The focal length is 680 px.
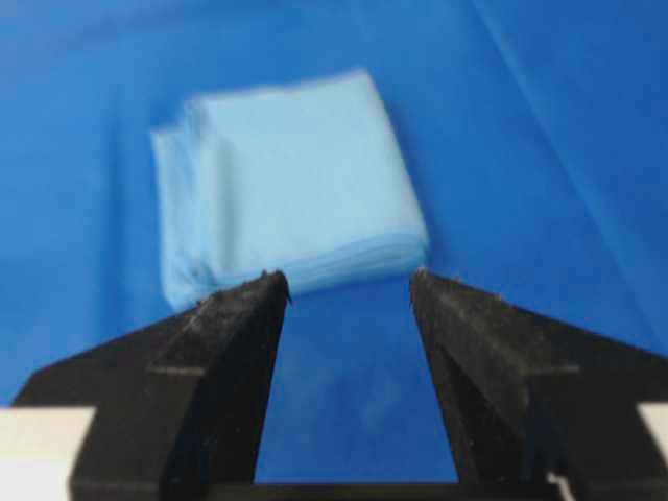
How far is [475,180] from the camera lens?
1.326 feet

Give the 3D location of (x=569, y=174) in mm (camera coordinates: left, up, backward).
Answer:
(-142, 51, -402)

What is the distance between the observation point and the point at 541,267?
14.40 inches

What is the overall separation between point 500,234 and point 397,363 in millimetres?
100

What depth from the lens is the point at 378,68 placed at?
1.546ft

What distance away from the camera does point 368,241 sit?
14.74 inches

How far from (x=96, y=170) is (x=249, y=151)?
3.95 inches

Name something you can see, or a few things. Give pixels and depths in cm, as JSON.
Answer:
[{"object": "towel", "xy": [287, 187], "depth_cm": 40.4}]

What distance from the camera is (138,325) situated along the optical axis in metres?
0.360

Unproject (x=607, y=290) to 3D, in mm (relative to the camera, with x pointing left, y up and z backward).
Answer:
(-145, -16, -353)

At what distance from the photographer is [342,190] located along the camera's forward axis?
0.401m

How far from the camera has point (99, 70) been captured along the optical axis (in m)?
0.494

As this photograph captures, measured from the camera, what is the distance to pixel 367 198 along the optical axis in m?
0.395

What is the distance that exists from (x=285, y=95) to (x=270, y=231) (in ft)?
0.381

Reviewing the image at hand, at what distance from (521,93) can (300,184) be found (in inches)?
6.40

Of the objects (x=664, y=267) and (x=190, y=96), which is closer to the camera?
(x=664, y=267)

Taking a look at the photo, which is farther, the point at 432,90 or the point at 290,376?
the point at 432,90
